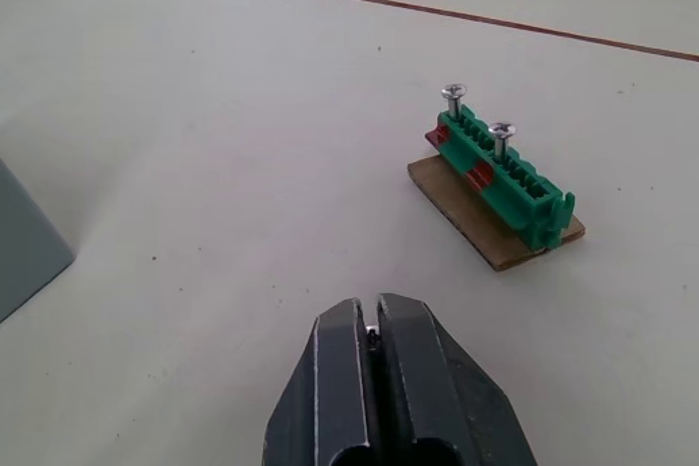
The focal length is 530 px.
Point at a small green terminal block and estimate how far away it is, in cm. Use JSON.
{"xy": [529, 204], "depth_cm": 11.7}
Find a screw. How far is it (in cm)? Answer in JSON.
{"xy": [452, 91], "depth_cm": 13.5}
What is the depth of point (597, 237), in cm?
12.6
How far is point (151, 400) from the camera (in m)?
0.113
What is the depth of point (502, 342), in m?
0.111
